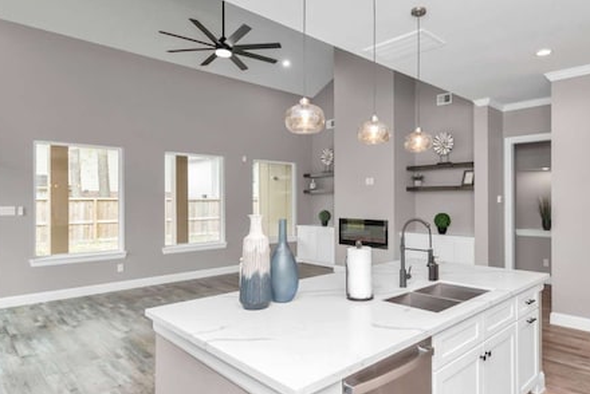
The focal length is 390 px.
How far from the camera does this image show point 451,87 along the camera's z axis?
4503 mm

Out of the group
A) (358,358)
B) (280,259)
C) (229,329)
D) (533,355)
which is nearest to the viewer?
(358,358)

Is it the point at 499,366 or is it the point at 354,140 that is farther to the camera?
the point at 354,140

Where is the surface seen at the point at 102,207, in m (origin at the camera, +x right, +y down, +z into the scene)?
(-2.73, 0.14, 6.14)

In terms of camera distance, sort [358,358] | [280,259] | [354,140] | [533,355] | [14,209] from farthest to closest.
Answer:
[354,140] > [14,209] > [533,355] > [280,259] > [358,358]

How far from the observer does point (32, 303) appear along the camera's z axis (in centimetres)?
551

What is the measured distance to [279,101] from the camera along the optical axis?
7841 millimetres

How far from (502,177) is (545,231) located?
1.13 meters

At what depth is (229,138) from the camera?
7252mm

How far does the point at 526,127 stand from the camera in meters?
5.08

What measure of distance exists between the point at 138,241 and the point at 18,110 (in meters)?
2.28

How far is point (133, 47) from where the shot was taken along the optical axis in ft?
19.8

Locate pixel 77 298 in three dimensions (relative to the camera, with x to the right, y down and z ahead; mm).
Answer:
(-2873, 1352, 5768)

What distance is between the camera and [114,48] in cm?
604

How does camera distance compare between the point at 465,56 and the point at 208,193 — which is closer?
the point at 465,56

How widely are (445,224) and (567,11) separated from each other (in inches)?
143

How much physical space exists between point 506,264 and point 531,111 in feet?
7.19

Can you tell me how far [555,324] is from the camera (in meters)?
3.85

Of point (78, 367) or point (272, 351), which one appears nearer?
point (272, 351)

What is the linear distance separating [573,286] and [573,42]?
238 cm

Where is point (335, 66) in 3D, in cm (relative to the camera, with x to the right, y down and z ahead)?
(76, -232, 688)

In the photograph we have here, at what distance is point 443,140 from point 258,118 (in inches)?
138

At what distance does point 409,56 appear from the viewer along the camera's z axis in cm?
349
